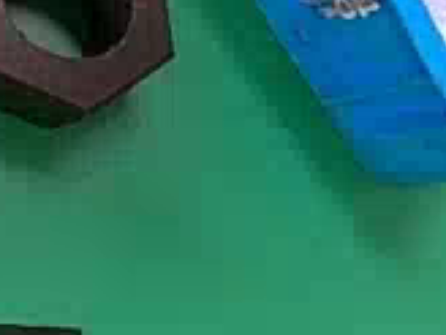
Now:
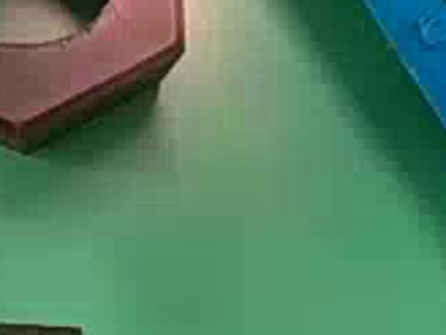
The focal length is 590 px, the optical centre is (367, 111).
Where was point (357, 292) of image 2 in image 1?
[267, 212]
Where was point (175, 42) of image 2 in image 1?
[166, 55]
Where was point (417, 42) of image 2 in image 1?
[298, 39]
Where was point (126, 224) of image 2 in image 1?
[116, 175]
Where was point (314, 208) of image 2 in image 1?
[235, 157]
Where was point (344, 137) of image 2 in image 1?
[250, 107]
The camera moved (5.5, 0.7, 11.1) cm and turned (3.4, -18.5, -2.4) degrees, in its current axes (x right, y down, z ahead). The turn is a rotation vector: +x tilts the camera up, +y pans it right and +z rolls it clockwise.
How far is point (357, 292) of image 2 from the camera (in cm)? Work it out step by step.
Match in image 1: (267, 212)
Lens distortion: small
Without the rotation = (267, 212) rotated by (-3.4, 18.5, 2.4) degrees = (454, 248)
Disparity in x = 454 − 357 = 97 px
Pixels from centre = 454 − 367 = 87 px
Depth = (focal length × move right − pixels from centre × move ahead) ÷ disparity = (590 × 5.5 − 87 × 11.1) ÷ 97 = (3245 − 965.7) ÷ 97 = 2279.3 ÷ 97 = 23.5 cm
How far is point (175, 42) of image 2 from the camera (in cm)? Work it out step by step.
Match in image 1: (166, 55)
Lens distortion: small
Without the rotation = (166, 55) rotated by (-3.4, 18.5, 2.4) degrees = (366, 88)
Disparity in x = 366 − 175 = 191 px
Pixels from centre = 366 − 367 = -1 px
Depth = (focal length × move right − pixels from centre × move ahead) ÷ disparity = (590 × 5.5 − (-1) × 11.1) ÷ 191 = (3245 − (-11.1)) ÷ 191 = 3256.1 ÷ 191 = 17.0 cm
